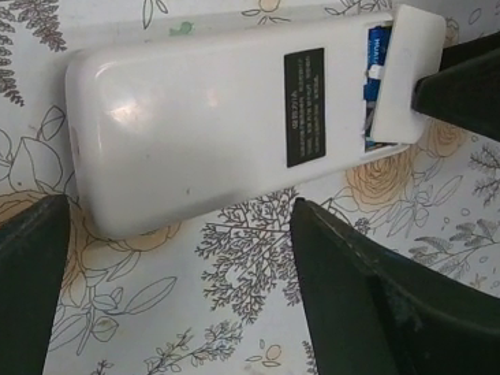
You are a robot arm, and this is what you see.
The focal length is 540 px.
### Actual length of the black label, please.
36 mm

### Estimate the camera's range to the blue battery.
184 mm

